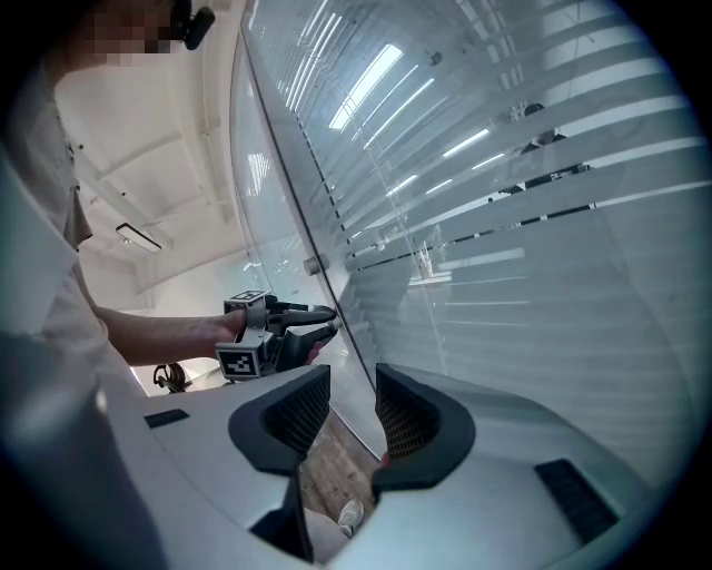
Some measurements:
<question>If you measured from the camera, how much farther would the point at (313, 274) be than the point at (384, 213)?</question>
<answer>11.6 centimeters.</answer>
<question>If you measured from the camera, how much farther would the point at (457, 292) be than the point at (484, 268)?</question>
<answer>2.7 centimeters.</answer>
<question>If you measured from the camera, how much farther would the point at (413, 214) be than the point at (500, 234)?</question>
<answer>5.4 centimeters.</answer>
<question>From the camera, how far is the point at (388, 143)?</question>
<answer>13.6 centimeters.</answer>
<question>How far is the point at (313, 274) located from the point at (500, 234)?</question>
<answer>26.8 centimeters.</answer>
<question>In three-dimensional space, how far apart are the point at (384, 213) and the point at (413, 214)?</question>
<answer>3.8 centimeters.</answer>
